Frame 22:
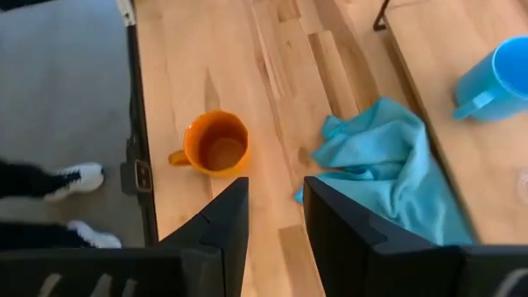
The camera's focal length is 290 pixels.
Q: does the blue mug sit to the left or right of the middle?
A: right
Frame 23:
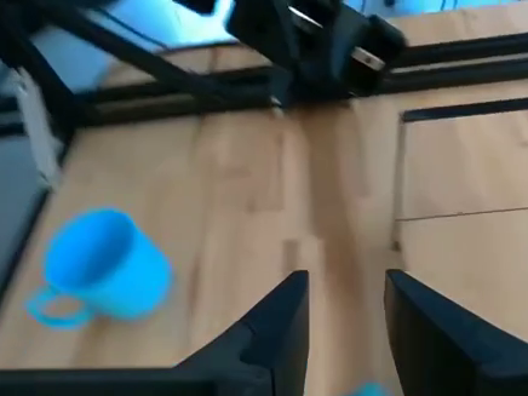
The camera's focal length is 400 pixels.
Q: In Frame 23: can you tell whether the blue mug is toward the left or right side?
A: left
